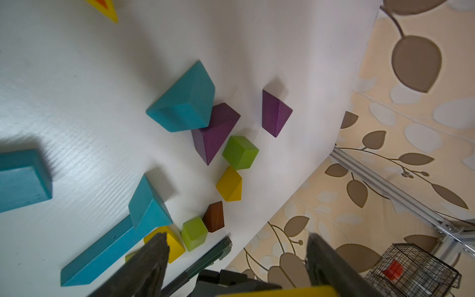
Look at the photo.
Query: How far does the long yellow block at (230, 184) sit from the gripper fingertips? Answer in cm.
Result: I'd put it at 14.7 centimeters.
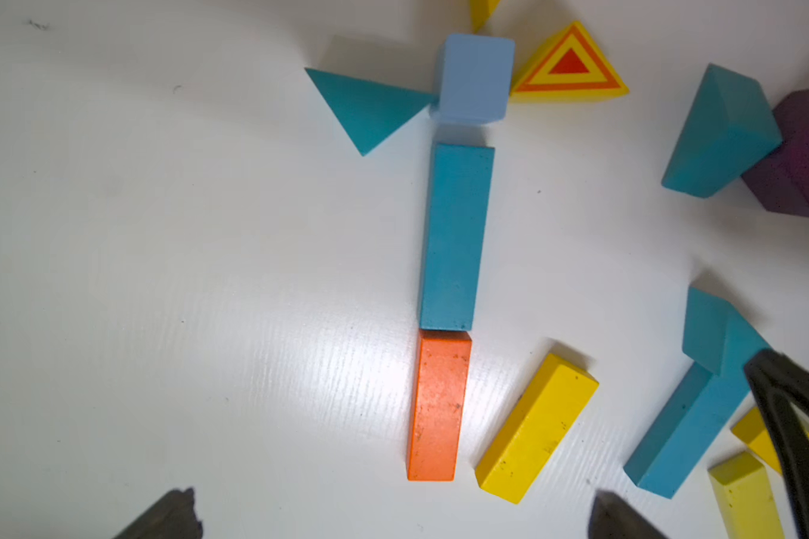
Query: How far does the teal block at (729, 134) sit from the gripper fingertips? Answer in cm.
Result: I'd put it at 21.5 centimeters.
